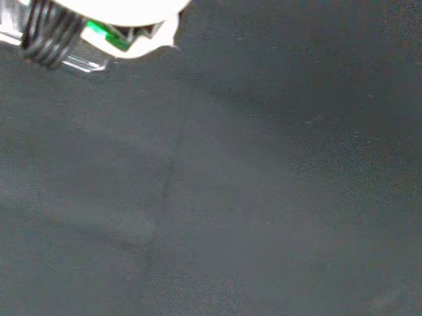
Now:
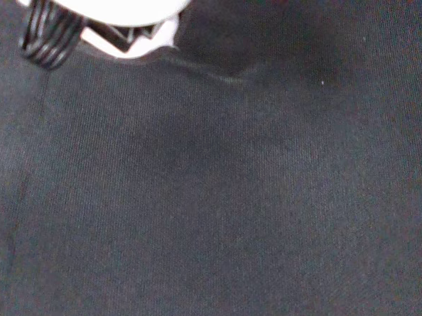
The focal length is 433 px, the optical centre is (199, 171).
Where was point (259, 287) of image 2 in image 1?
[233, 294]
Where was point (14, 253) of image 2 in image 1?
[147, 260]
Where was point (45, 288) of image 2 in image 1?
[157, 277]
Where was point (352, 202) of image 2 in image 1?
[271, 270]
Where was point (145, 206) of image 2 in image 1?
[197, 254]
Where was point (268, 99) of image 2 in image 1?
[249, 221]
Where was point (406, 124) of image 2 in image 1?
[296, 244]
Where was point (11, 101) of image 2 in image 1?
[150, 196]
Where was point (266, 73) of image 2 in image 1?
[250, 209]
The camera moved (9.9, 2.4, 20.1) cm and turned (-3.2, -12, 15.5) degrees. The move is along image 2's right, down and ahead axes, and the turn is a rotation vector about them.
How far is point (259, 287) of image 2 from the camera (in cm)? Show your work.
Same point in image 1: (233, 294)
Lens distortion: small
Without the rotation = (233, 294) rotated by (3.2, 12, -15.5) degrees = (355, 247)
Disparity in x = 355 - 259 = 96 px
Pixels from centre = 355 - 199 = 156 px
Depth = (focal length × move right - pixels from centre × move ahead) / disparity = (433 × 9.9 - 156 × 20.1) / 96 = (4286.7 - 3135.6) / 96 = 1151.1 / 96 = 12.0 cm
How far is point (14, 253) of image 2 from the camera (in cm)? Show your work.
Same point in image 1: (147, 260)
Lens distortion: small
Without the rotation = (147, 260) rotated by (3.2, 12, -15.5) degrees = (259, 234)
Disparity in x = 259 - 14 = 245 px
Pixels from centre = 259 - 199 = 60 px
Depth = (focal length × move right - pixels from centre × move ahead) / disparity = (433 × 9.9 - 60 × 20.1) / 245 = (4286.7 - 1206) / 245 = 3080.7 / 245 = 12.6 cm
